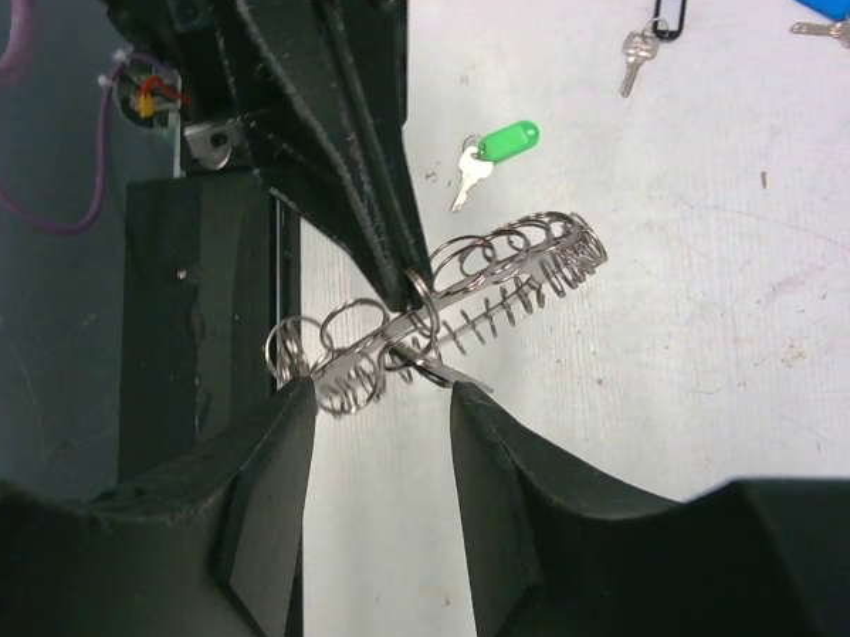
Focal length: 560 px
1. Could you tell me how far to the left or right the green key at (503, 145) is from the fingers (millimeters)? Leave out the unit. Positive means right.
87
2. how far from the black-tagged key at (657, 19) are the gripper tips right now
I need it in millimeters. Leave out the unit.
419
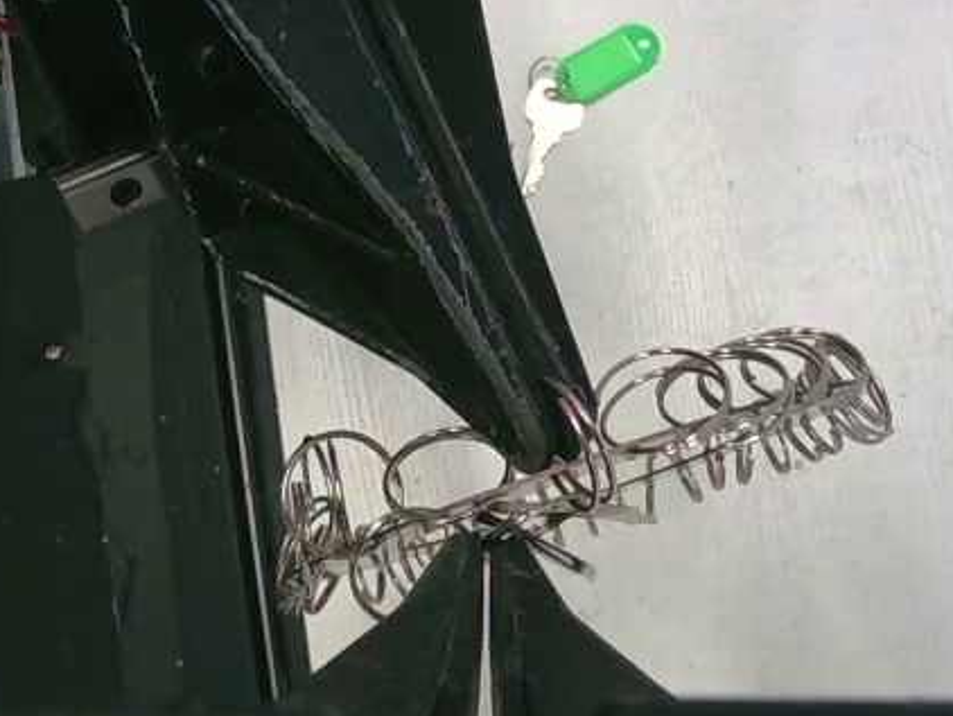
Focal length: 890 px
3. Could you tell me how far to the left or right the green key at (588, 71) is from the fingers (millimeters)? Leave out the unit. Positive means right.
40
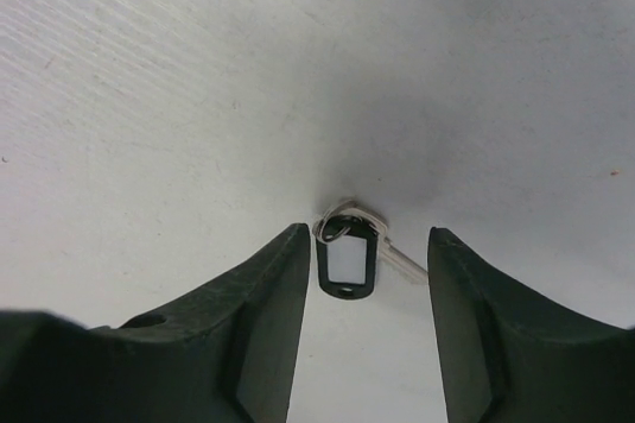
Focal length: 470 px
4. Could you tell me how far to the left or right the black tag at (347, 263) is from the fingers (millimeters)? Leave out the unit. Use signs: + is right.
-8
